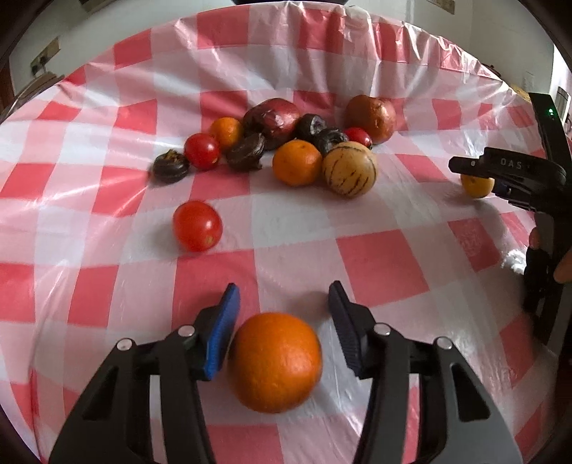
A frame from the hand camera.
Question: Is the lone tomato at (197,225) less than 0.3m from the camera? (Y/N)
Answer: Y

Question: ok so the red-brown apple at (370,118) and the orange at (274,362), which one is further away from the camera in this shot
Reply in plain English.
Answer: Given the red-brown apple at (370,118) and the orange at (274,362), the farther one from the lens is the red-brown apple.

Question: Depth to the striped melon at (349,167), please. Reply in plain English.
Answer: The striped melon at (349,167) lies at roughly 0.161m from the camera.

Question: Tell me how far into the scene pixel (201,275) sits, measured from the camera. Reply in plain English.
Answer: Pixel (201,275) appears at a camera distance of 0.138m.

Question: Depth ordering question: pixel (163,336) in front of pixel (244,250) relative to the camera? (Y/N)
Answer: Y

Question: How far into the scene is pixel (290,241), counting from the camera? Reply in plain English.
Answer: The range from the camera to pixel (290,241) is 0.154m.

